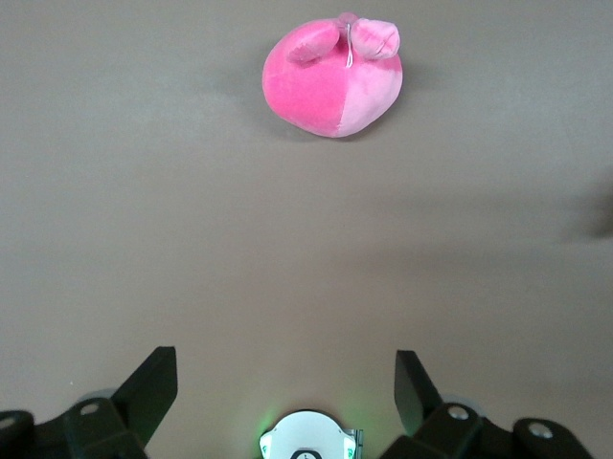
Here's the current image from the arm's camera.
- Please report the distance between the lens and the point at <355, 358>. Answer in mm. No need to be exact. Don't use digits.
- Six hundred sixty-four millimetres.
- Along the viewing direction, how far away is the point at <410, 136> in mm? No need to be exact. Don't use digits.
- Five hundred seventy millimetres.
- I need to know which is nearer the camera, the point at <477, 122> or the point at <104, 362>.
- The point at <477, 122>.
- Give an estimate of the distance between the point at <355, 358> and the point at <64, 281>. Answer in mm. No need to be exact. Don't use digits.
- Five hundred thirty-six millimetres.
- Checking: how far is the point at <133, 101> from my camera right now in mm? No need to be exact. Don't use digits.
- Five hundred seventy-five millimetres.
